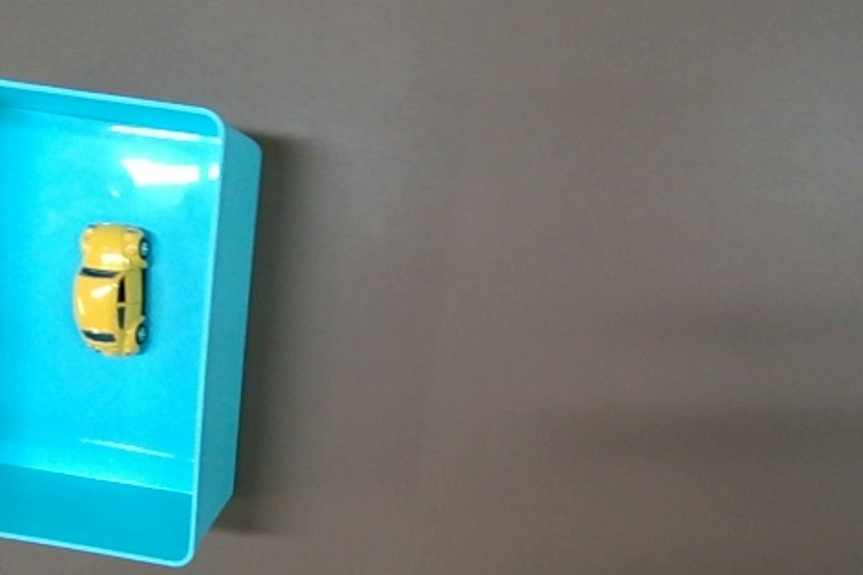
(1) Suppose a robot drags the car a little to the left. Relative to the image, is that toward the centre or away from the centre?
1: away from the centre 2: toward the centre
Solution: 1
(2) If this photo were flipped horizontally, which side would the car be on, right or left?
1: left 2: right
Solution: 2
